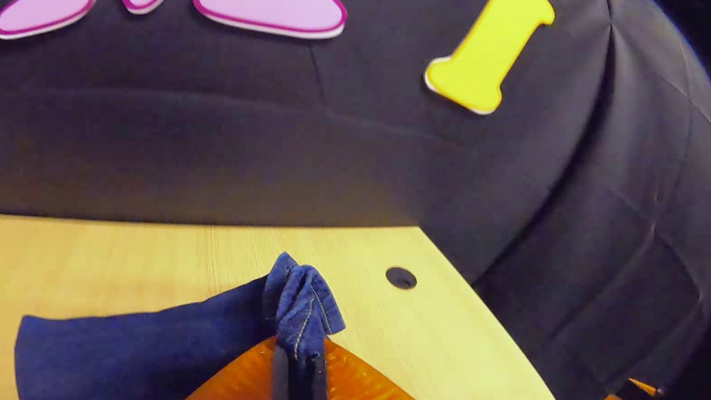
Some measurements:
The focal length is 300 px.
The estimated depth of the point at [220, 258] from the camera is 0.407 m.
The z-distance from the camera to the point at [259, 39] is 0.267 m.
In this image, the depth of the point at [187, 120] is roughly 0.309 m.
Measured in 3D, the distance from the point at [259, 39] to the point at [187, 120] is 0.147 m.
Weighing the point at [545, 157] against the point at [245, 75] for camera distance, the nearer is the point at [245, 75].
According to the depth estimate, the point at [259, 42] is 0.269 m from the camera.
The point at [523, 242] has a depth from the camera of 0.616 m.
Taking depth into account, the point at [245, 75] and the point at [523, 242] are 0.680 m apart.
